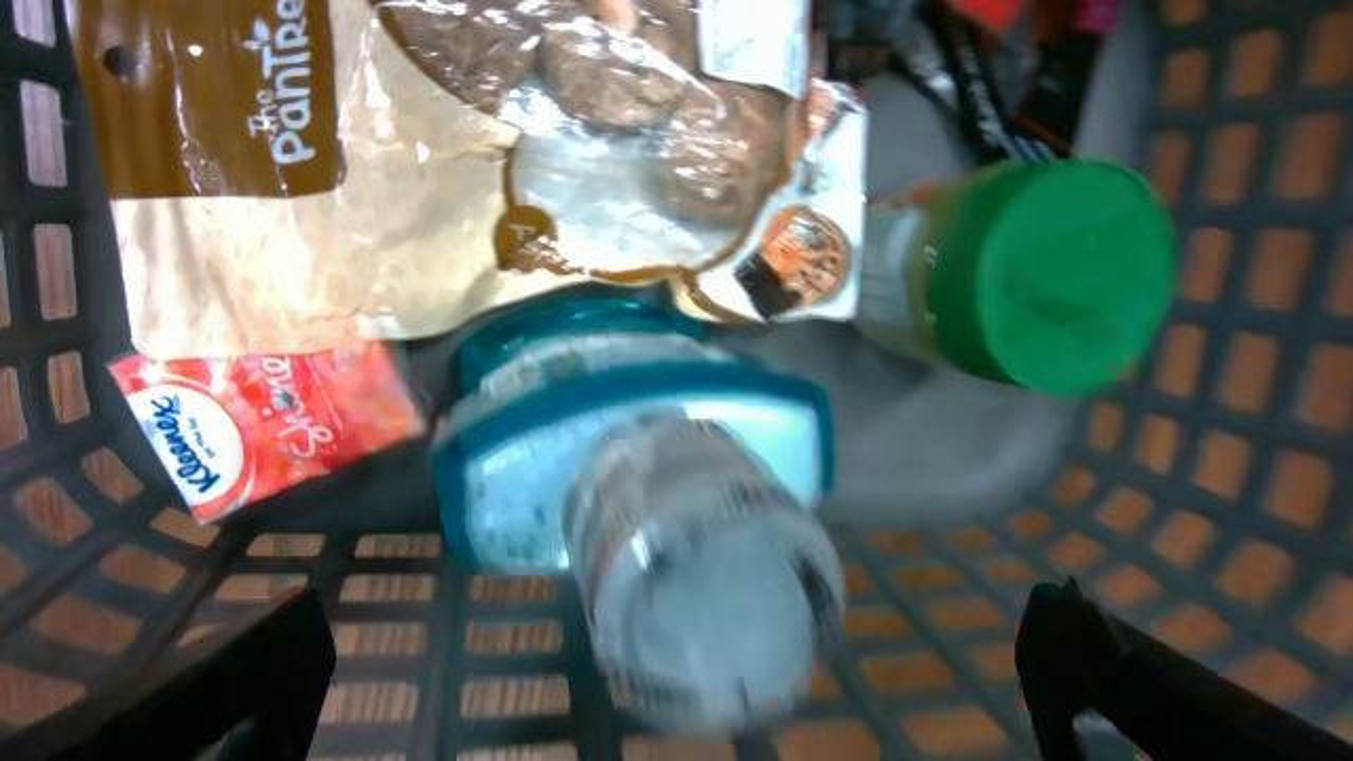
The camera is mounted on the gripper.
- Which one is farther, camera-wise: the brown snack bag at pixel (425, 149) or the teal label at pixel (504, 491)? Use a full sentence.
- Given the brown snack bag at pixel (425, 149) and the teal label at pixel (504, 491), the farther one from the lens is the brown snack bag.
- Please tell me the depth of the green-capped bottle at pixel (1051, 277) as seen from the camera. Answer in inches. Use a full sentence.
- In camera coordinates, the green-capped bottle at pixel (1051, 277) has a depth of 7.3 inches.
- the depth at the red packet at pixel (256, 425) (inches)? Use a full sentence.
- Looking through the camera, the red packet at pixel (256, 425) is about 7.7 inches away.
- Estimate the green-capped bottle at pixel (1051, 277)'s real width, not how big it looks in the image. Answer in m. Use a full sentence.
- The true width of the green-capped bottle at pixel (1051, 277) is 0.061 meters.
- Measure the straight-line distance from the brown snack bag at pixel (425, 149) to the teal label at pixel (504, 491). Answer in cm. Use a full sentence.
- The real-world distance between the brown snack bag at pixel (425, 149) and the teal label at pixel (504, 491) is approximately 11.9 centimeters.
